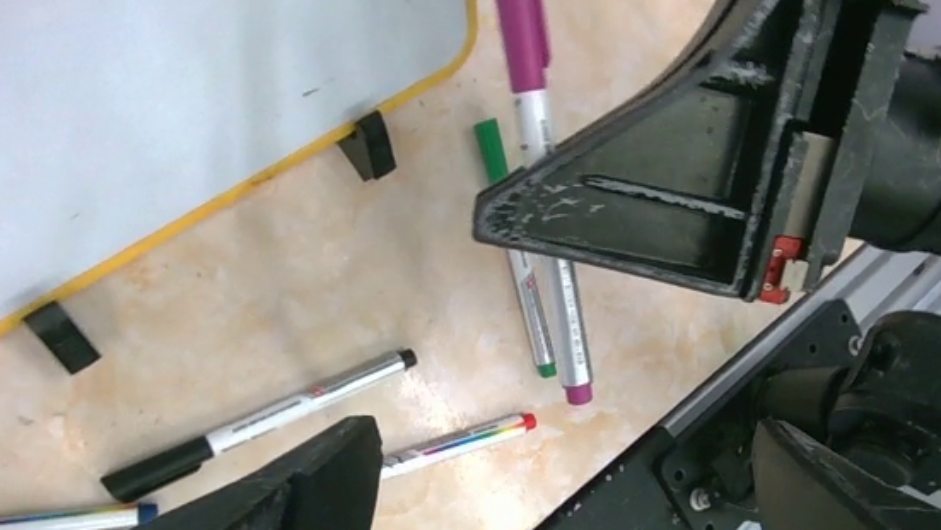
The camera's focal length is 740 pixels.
<question>If I poke the whiteboard at pixel [77, 77] on its left side, will it slide toward the centre of the photo?</question>
<answer>Yes</answer>
<question>Suppose a camera move to centre the whiteboard at pixel [77, 77] is too small. Which side of centre will the whiteboard at pixel [77, 77] still be on, left or right?</question>
<answer>Left</answer>
